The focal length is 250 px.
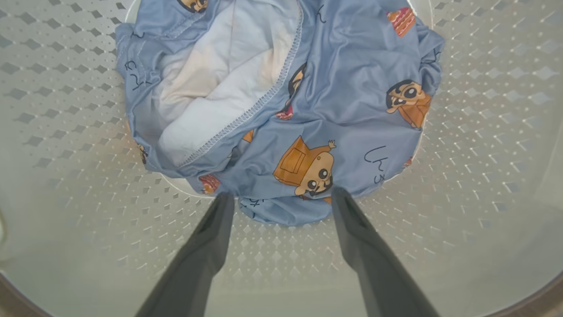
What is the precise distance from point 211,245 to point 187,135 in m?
0.11

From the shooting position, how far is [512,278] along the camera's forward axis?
125mm

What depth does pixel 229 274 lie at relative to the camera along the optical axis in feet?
0.54

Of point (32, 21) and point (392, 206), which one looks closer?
point (32, 21)

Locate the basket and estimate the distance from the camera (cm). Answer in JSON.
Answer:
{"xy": [486, 139], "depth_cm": 15.8}

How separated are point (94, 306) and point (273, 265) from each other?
10.2 centimetres

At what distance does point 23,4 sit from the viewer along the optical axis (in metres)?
0.11

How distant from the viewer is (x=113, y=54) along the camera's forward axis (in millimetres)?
174

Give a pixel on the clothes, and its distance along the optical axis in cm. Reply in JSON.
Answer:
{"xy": [339, 98], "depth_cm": 18.4}

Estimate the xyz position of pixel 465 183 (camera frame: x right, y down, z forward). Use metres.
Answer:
(0.123, 0.017, 0.167)

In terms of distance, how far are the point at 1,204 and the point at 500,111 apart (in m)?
0.27

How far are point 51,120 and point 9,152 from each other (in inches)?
1.08

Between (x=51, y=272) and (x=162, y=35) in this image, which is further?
(x=162, y=35)

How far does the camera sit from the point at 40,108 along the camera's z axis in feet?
0.42

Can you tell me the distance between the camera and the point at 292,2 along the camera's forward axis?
0.17 metres

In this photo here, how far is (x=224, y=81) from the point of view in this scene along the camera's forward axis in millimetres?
168

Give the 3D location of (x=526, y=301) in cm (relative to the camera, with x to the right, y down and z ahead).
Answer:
(11.6, 6.8, 11.5)

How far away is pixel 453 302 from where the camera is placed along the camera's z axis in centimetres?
12.9
